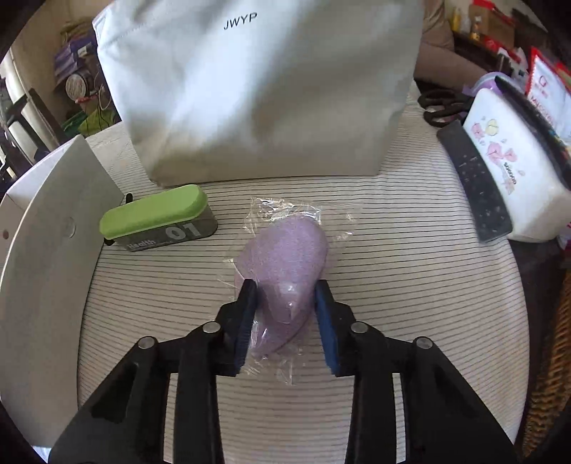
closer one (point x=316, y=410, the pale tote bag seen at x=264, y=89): Point x=316, y=410.
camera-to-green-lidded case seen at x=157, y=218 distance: 5.7 in.
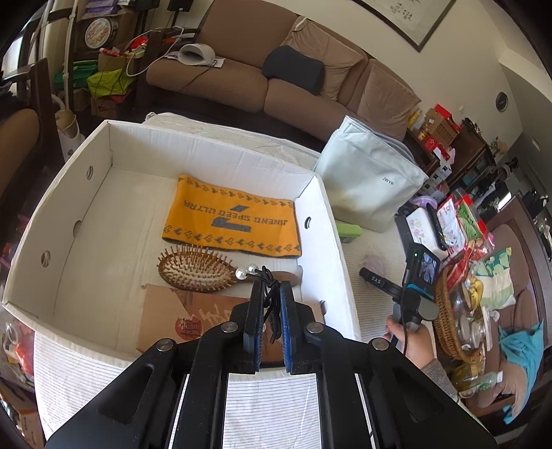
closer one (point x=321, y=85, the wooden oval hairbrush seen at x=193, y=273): The wooden oval hairbrush seen at x=193, y=273.
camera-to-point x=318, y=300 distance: 11.3 in.
